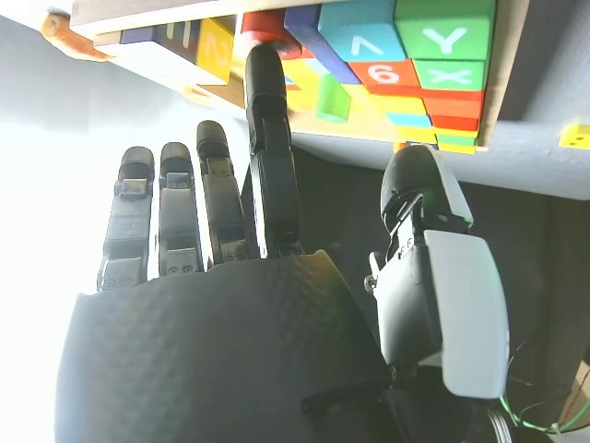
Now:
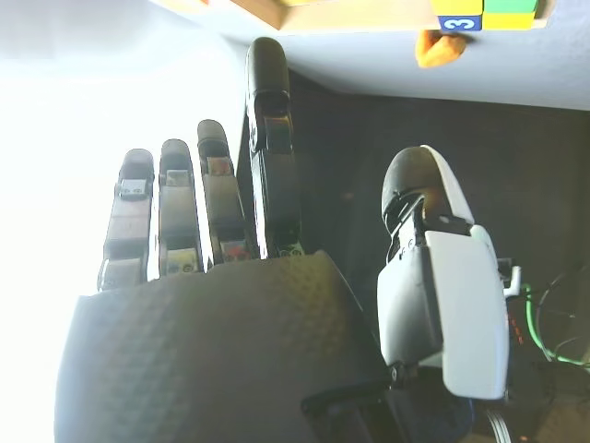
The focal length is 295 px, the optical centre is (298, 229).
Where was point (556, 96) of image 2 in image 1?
[517, 183]
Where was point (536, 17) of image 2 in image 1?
[478, 145]
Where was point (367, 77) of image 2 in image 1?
[356, 155]
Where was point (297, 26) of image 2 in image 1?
[299, 126]
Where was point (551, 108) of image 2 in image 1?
[516, 191]
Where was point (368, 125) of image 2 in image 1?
[356, 193]
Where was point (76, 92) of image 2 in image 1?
[103, 157]
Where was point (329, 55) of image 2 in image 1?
[324, 138]
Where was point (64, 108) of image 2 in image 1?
[90, 169]
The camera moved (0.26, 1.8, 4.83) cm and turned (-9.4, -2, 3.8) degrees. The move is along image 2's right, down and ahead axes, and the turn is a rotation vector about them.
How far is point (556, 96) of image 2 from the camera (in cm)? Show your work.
Match in image 1: (517, 183)
Lens distortion: too large to triangulate
Depth by eye ≈ 48.5 cm
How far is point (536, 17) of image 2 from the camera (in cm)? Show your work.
Match in image 1: (478, 145)
Lens distortion: too large to triangulate
Depth by eye ≈ 19.3 cm
